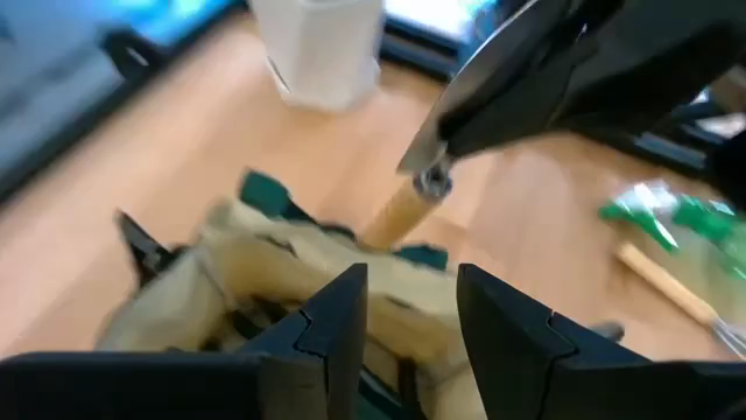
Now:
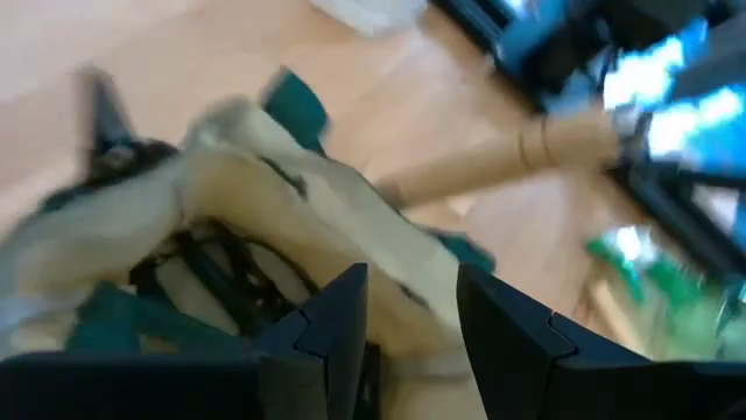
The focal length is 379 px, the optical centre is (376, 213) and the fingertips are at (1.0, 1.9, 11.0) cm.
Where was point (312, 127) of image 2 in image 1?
[278, 204]
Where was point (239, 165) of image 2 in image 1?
[243, 244]
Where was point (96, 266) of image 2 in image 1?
[166, 341]
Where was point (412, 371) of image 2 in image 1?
[446, 371]
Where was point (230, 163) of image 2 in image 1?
[235, 245]
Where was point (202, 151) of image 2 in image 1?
[208, 241]
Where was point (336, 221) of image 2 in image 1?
[319, 265]
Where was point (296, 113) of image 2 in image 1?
[263, 197]
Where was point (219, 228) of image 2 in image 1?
[259, 300]
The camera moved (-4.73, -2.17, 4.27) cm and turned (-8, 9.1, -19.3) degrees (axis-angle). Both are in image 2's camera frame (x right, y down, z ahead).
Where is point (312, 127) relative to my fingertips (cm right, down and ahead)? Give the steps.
Same point in image 1: (278, 204)
Lens distortion: small
With the camera's turn undone = (278, 204) rotated by (8, -9.1, 19.3) degrees = (227, 104)
Parallax in x = 227 - 312 = -85 px
Pixels from centre = 227 - 376 = -149 px
Depth = (focal length * move right - pixels from centre * move ahead) / parallax = (379 * (-4.73) - (-149) * 4.27) / (-85) = (-1792.67 - (-636.23)) / (-85) = -1156.44 / (-85) = 13.6 cm
Right of the camera = (x - centre x) * depth / focal length = (312 - 376) * 13.6 / 379 = -2.3 cm
Down from the camera = (y - centre y) * depth / focal length = (127 - 213) * 13.6 / 379 = -3.1 cm
From the fingertips = (right, down, depth) - fingertips = (-2.3, -3.1, 13.6) - (1.0, 1.9, 11.0) = (-3.3, -5.0, 2.6) cm
Is that point where the fingertips would close? no
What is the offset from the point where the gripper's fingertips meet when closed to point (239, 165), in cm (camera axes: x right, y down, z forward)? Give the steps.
Same point in image 1: (243, 244)
Lens distortion: small
With the camera's turn undone = (243, 244) rotated by (8, -9.1, 19.3) degrees = (177, 132)
Parallax in x = 177 - 239 = -62 px
Pixels from centre = 177 - 376 = -199 px
Depth = (focal length * move right - pixels from centre * move ahead) / parallax = (379 * (-4.73) - (-199) * 4.27) / (-62) = (-1792.67 - (-849.73)) / (-62) = -942.94 / (-62) = 15.2 cm
Right of the camera = (x - centre x) * depth / focal length = (239 - 376) * 15.2 / 379 = -5.5 cm
Down from the camera = (y - centre y) * depth / focal length = (165 - 213) * 15.2 / 379 = -1.9 cm
From the fingertips = (right, down, depth) - fingertips = (-5.5, -1.9, 15.2) - (1.0, 1.9, 11.0) = (-6.5, -3.8, 4.2) cm
Is that point where the fingertips would close? no
